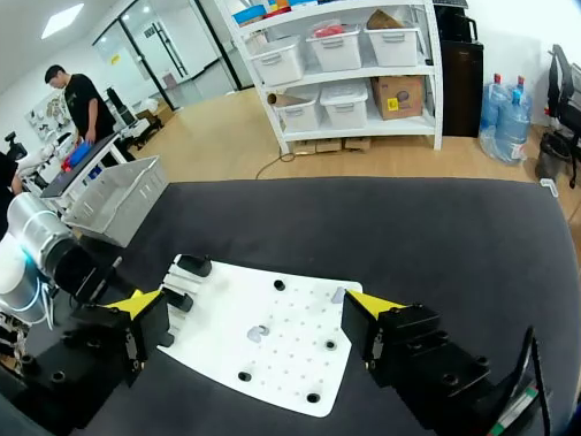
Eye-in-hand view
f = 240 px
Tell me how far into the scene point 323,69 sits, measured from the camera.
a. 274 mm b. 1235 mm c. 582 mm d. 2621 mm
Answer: b
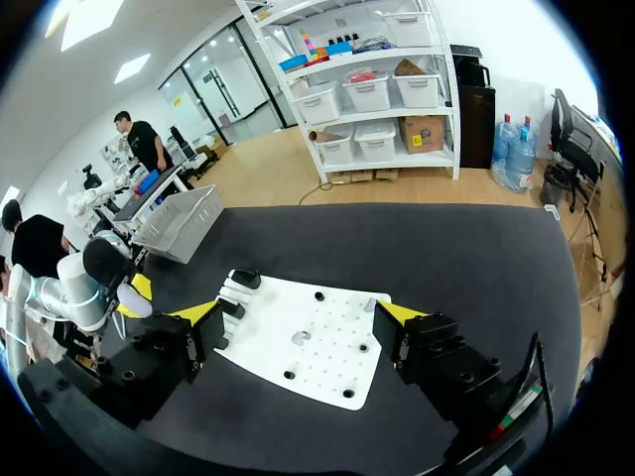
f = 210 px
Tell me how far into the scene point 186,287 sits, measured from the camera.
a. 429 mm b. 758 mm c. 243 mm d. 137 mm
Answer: a
